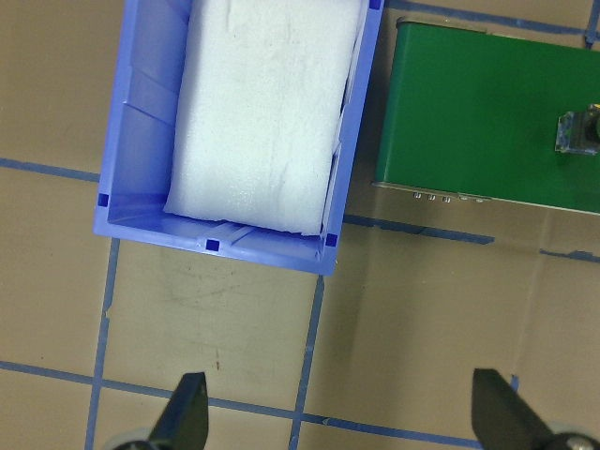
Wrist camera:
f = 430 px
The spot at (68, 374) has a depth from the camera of 51 centimeters.
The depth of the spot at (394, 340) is 50 centimeters.
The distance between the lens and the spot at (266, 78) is 45 centimeters.
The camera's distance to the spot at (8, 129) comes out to 49 centimeters.
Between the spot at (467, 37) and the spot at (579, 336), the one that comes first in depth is the spot at (467, 37).
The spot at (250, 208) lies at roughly 46 centimeters from the camera.
